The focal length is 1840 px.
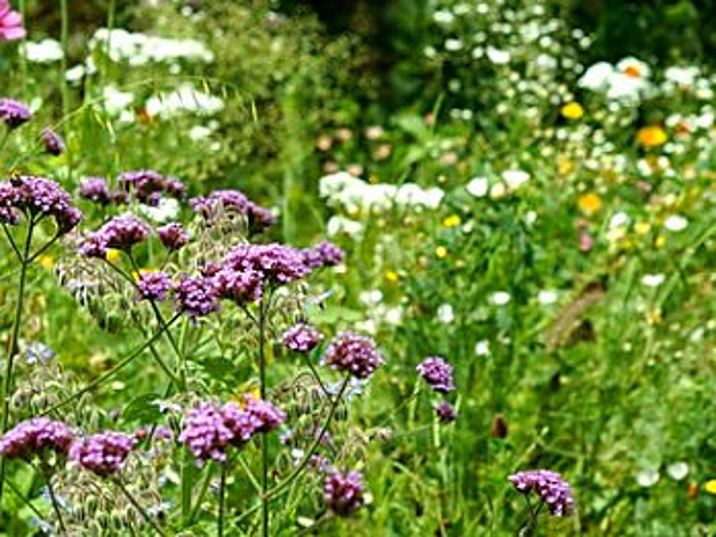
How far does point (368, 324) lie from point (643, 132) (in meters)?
1.44

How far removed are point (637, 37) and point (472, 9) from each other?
0.57 meters

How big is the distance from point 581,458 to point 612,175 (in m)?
1.53

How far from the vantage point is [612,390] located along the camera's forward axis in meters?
3.42

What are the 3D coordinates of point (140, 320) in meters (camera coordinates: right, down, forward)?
(-0.24, 0.06, 2.00)

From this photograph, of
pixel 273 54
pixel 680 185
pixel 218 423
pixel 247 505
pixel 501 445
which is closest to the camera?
pixel 218 423

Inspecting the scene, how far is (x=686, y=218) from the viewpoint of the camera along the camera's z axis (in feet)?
14.0

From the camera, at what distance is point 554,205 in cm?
392

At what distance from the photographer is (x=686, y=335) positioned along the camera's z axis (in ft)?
12.0

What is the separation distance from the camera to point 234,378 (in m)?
2.05

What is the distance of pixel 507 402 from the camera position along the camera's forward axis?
326cm

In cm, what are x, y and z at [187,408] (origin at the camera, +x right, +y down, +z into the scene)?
(-16, 13, 174)

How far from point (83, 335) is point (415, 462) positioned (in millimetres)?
751

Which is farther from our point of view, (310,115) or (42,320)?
(310,115)

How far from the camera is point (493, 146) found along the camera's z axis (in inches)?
187

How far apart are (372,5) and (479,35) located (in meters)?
1.26

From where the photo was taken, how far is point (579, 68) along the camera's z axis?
5251mm

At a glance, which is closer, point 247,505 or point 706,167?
point 247,505

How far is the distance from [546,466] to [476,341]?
276 millimetres

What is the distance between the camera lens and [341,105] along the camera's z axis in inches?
217

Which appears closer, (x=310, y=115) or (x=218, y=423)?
(x=218, y=423)

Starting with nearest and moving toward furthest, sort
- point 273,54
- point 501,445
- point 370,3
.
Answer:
point 501,445
point 273,54
point 370,3

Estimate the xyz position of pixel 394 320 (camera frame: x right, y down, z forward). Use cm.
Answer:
(7, 10, 341)
